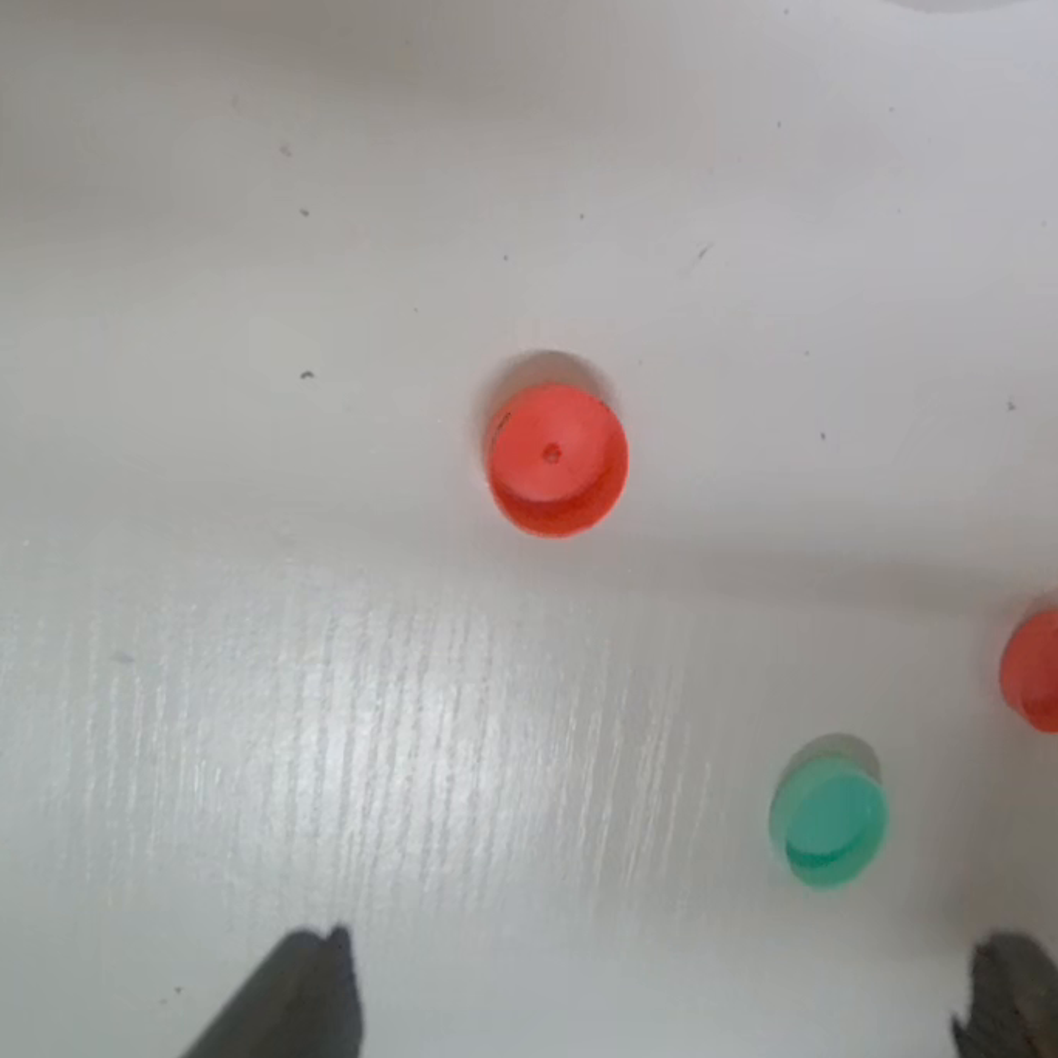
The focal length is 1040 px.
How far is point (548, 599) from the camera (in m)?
0.200
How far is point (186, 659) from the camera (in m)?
0.180
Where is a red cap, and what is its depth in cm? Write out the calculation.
Location: (559, 438)
Endpoints: (556, 382), (556, 537)
Apparent size = 537 - 382 = 155 px
Physical size ≈ 2.7 cm
Depth = focal length * physical size / apparent size = 1040 * 2.7 / 155 = 18.1 cm
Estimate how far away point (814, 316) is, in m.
0.208
